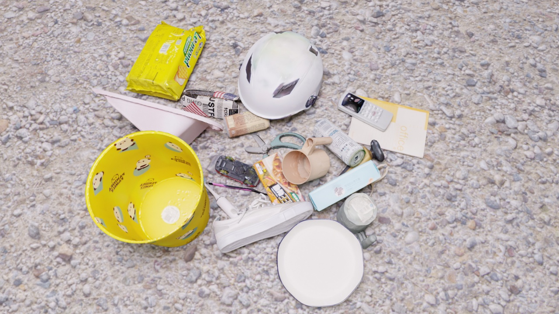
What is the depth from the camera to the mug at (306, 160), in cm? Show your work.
Opposite edges: (282, 161), (330, 161)
Real size across the line of sight ≈ 11.7 cm
Size in pixels = 330 - 282 = 48 px
Focal length ≈ 400 px
Distance from the camera = focal length · real size / size in pixels = 400 · 11.7 / 48 = 97.5 cm
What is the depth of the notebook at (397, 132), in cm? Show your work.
Opposite edges: (351, 118), (426, 135)
Real size across the line of sight ≈ 21.1 cm
Size in pixels = √((426 - 351)² + (135 - 118)²) = 77 px
Distance from the camera = focal length · real size / size in pixels = 400 · 21.1 / 77 = 109.6 cm
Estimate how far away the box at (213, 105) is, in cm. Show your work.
Opposite edges: (181, 101), (238, 106)
Real size across the line of sight ≈ 15.7 cm
Size in pixels = √((238 - 181)² + (106 - 101)²) = 57 px
Distance from the camera = focal length · real size / size in pixels = 400 · 15.7 / 57 = 110.2 cm
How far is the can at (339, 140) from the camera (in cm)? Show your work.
Opposite edges: (315, 124), (361, 161)
Real size across the line of sight ≈ 15.2 cm
Size in pixels = √((361 - 315)² + (161 - 124)²) = 59 px
Distance from the camera = focal length · real size / size in pixels = 400 · 15.2 / 59 = 103.1 cm
